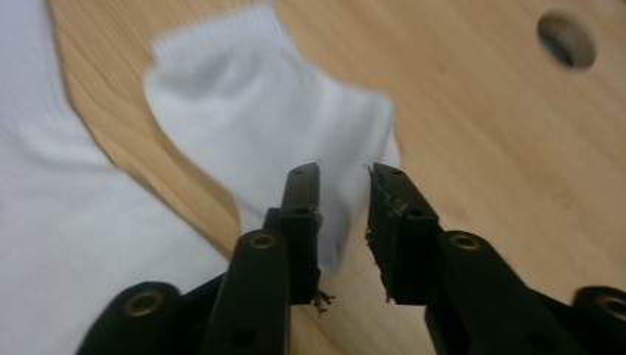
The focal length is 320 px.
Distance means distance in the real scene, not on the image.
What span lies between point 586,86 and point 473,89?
9.4cm

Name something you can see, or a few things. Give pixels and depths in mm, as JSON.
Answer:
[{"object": "smaller sock", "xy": [273, 111], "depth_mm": 167}, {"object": "longer sock", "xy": [67, 222], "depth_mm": 136}]

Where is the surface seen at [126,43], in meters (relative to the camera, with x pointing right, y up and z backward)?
(-0.097, 0.069, -0.166)

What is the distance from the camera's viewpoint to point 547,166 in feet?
0.65

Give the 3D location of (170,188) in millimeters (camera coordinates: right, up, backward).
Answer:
(-67, -5, -150)

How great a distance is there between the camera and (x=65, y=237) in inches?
5.29

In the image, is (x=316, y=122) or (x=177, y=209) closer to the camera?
(x=177, y=209)

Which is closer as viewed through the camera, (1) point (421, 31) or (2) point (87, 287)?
(2) point (87, 287)

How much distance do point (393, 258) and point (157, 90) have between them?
0.14 metres

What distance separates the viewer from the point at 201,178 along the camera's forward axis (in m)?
0.15

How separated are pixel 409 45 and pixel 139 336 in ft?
0.68

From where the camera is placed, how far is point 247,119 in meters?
0.16

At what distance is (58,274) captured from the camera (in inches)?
5.14

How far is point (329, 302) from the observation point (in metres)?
0.15

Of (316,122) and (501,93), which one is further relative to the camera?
(501,93)

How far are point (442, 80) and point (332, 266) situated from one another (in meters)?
0.13

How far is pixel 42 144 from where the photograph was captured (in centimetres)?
14.1

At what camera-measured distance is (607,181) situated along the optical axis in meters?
0.20
